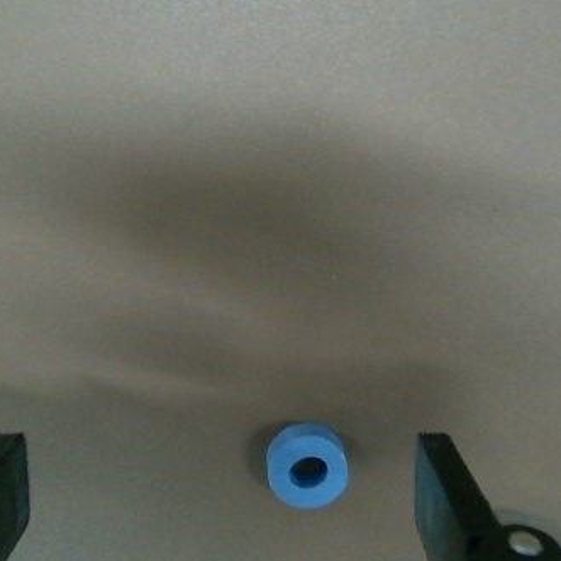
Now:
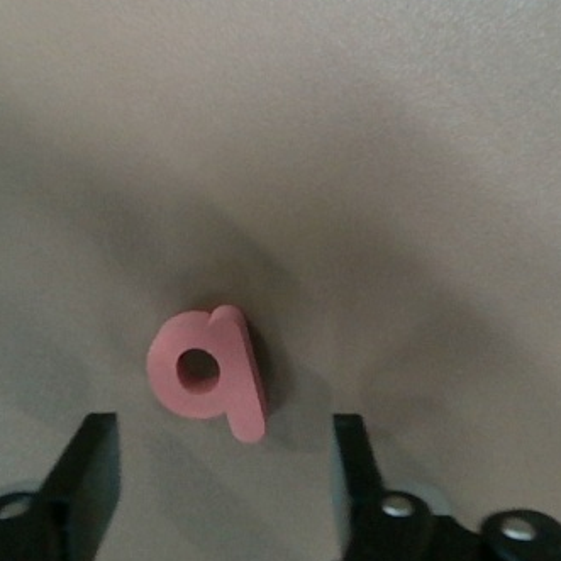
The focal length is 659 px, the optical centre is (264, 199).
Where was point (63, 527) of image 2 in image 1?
on the gripper
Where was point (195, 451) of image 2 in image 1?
out of view
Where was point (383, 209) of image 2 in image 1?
[156, 553]
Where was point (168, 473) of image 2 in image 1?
out of view
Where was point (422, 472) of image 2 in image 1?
out of view
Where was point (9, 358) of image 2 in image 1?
out of view
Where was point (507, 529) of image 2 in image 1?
on the gripper
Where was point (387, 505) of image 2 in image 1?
on the gripper
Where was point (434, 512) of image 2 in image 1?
on the gripper
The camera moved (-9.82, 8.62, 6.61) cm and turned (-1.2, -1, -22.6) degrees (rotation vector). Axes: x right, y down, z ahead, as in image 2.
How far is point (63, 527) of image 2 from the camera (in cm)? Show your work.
In image 1: it moves with the camera, so can't triangulate
Estimated depth ≈ 12.0 cm
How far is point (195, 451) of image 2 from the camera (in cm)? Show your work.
In image 1: out of view, so can't triangulate
Estimated depth ≈ 16.6 cm
